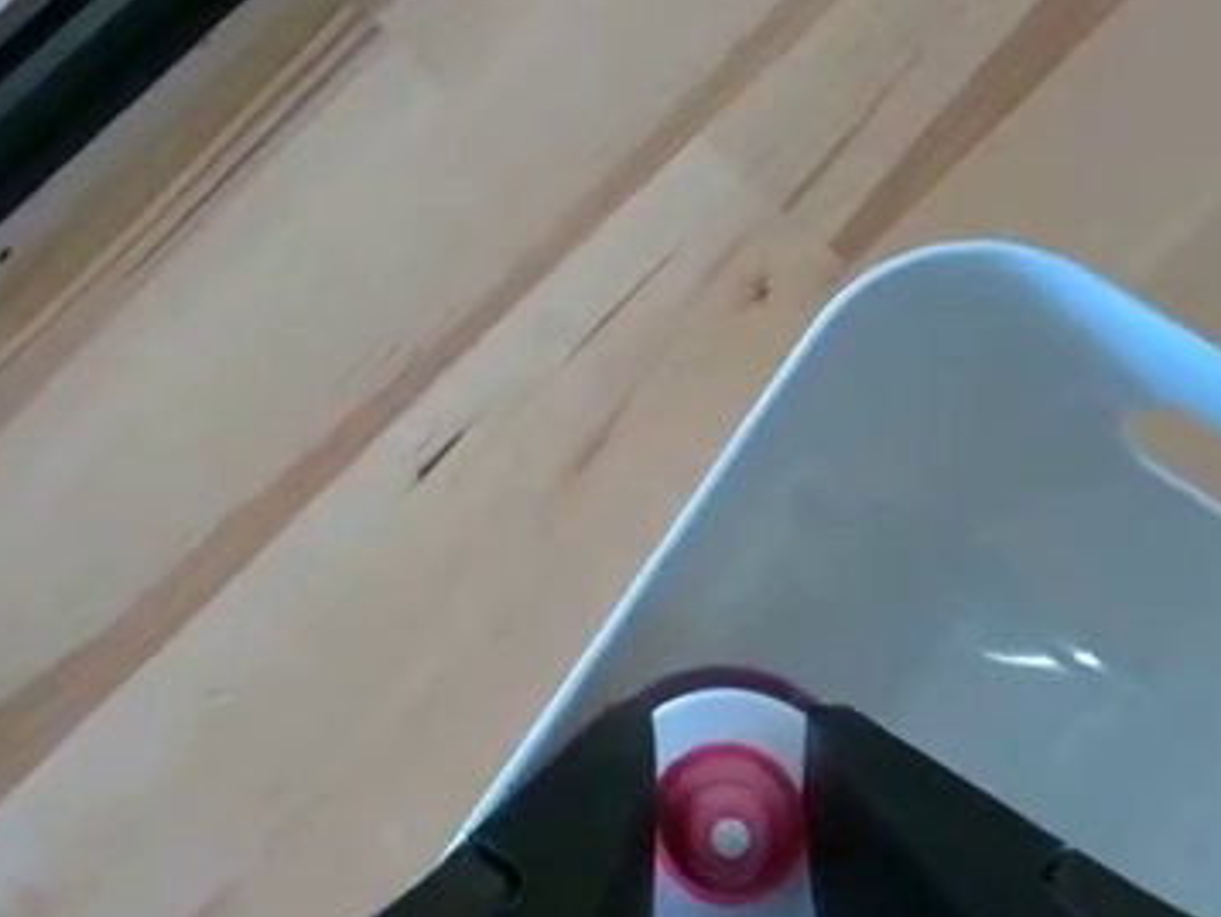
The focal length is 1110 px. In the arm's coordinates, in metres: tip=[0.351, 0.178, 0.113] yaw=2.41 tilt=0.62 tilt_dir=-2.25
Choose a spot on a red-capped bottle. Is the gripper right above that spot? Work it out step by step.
Red-capped bottle: pixel (730, 822)
Where the gripper would land: (747, 764)
Error right in the image ≈ -0.002 m
Error up in the image ≈ -0.006 m
Image right, in the arm's axes = (cos(yaw), sin(yaw)) = (cos(2.41), sin(2.41)) = (-0.744, 0.668)
Image up, in the arm's axes = (-sin(yaw), cos(yaw)) = (-0.668, -0.744)
Move = error right × image right + error up × image up = -0.002 × (-0.744, 0.668) + (-0.006) × (-0.668, -0.744) = (0.005, 0.003) m
Target = tip + move = (0.351, 0.178) + (0.005, 0.003) = (0.356, 0.181) m
Distance to move = √(0.005² + 0.003²) = 0.006 m
Lined up (within 0.02 m)? 0.006 < 0.02, so yes
